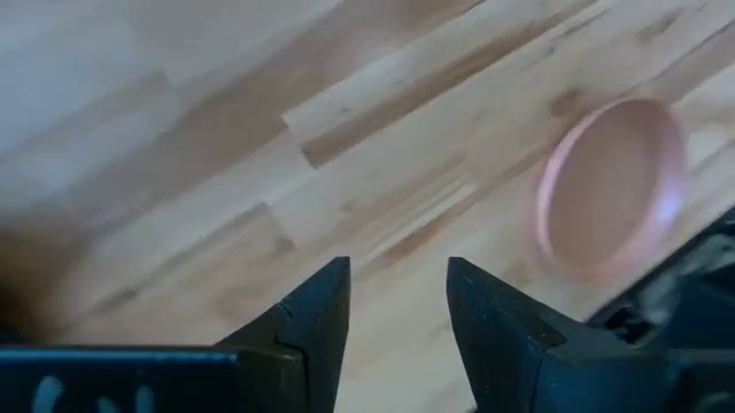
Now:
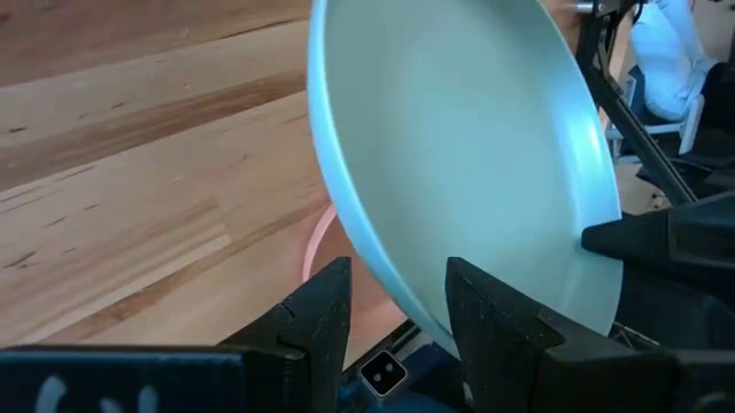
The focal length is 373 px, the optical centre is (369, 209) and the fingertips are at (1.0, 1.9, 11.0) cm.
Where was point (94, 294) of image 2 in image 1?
[387, 233]
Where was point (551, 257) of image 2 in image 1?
out of view
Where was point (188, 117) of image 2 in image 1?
[440, 84]
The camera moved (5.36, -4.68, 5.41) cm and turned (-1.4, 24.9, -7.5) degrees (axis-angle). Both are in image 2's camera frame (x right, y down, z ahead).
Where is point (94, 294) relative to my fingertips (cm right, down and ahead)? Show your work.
Same point in image 1: (387, 233)
Lens distortion: small
With the camera's turn undone = (387, 233) rotated by (1.4, -24.9, 7.5) degrees = (215, 216)
Parallax in x = 215 − 94 = 121 px
Pixels from centre = 215 − 369 = -154 px
Depth = (focal length × move right − pixels from centre × move ahead) / parallax = (373 × 5.36 − (-154) × 5.41) / 121 = (1999.28 − (-833.14)) / 121 = 2832.42 / 121 = 23.4 cm
Right of the camera ≈ -17.5 cm
Down from the camera ≈ 5.4 cm
Offset = (right, down, depth) − fingertips = (-17.5, 5.4, 23.4) − (1.0, 1.9, 11.0) = (-18.5, 3.5, 12.4) cm
If I closed now, would that point be between the fingertips? no
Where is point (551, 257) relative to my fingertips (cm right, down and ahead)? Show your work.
Same point in image 1: out of view, so can't triangulate
Estimated depth ≈ 18.5 cm
Right of the camera = (x − centre x) × depth / focal length = (551 − 369) × 18.5 / 373 = 9.0 cm
Down from the camera = (y − centre y) × depth / focal length = (257 − 209) × 18.5 / 373 = 2.4 cm
Offset = (right, down, depth) − fingertips = (9.0, 2.4, 18.5) − (1.0, 1.9, 11.0) = (8.0, 0.5, 7.5) cm
If I closed now, would that point be between the fingertips? no
